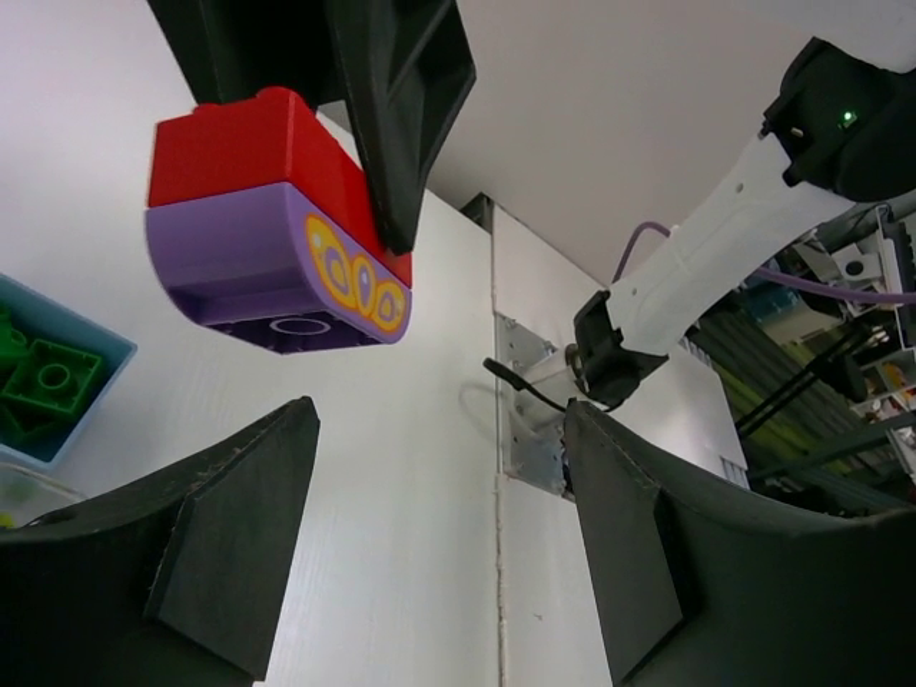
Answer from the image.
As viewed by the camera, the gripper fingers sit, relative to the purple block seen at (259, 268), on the right.
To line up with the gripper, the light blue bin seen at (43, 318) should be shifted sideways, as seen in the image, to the right.
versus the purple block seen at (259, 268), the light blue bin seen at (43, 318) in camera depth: farther
